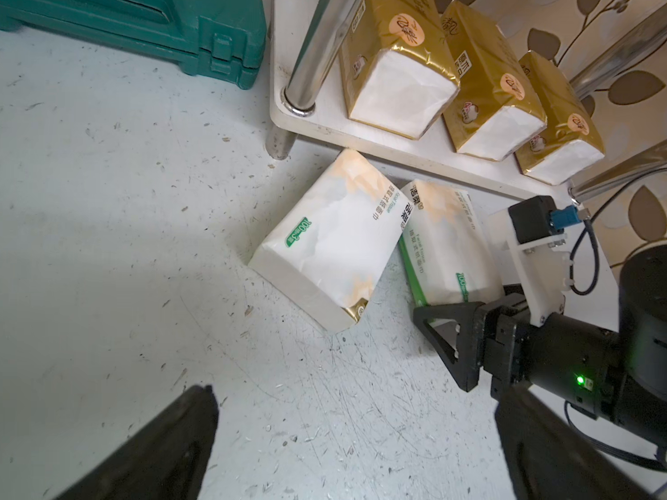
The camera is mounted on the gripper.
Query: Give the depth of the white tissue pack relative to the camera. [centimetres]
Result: 29.5
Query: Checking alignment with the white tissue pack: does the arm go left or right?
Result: right
